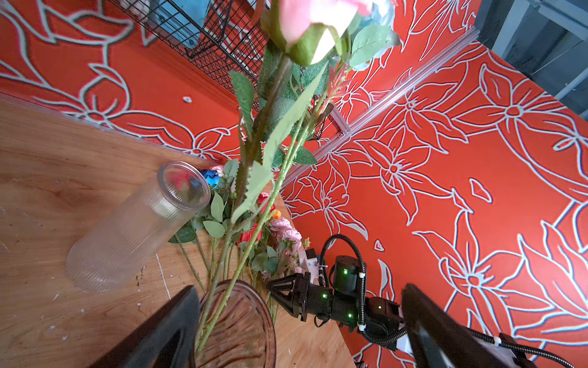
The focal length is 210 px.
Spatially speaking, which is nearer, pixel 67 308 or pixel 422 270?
pixel 67 308

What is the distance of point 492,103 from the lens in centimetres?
69.1

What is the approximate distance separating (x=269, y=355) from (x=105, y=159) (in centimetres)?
43.8

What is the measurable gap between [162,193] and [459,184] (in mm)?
836

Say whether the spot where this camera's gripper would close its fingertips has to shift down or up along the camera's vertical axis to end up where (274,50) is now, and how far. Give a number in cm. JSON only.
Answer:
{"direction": "up", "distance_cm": 11.5}

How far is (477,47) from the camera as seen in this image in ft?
2.440

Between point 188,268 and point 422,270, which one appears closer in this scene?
point 188,268

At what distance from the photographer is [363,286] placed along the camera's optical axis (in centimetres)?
42.9

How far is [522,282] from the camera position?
58.7 centimetres

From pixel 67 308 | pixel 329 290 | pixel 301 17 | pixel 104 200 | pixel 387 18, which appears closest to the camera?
pixel 301 17

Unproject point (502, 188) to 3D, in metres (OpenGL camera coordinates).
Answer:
(0.633, -0.035, -0.642)

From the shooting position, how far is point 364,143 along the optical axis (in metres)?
0.876

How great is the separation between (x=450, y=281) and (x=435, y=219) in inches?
7.34

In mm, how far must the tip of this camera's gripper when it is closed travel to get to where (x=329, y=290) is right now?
425

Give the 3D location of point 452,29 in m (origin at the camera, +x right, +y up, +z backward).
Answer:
(0.521, 0.467, -0.700)

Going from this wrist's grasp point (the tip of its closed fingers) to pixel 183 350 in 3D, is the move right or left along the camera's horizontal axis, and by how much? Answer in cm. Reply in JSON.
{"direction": "left", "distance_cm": 4.7}

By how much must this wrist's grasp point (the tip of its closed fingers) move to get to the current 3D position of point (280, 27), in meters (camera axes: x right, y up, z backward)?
(-0.008, 0.118, -0.006)

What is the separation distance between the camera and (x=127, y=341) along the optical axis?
6.5cm

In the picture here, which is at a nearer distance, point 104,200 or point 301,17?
point 301,17

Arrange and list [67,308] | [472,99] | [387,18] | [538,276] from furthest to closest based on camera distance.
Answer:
[472,99], [538,276], [67,308], [387,18]

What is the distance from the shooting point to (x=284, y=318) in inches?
21.39

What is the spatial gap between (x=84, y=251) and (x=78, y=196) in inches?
4.47

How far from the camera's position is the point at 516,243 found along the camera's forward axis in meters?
0.606

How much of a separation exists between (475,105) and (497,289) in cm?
55.2

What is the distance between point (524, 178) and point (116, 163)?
106.2cm

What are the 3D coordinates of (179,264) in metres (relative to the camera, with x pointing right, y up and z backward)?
(-0.231, -0.158, -0.400)

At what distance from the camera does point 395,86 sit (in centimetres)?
81.9
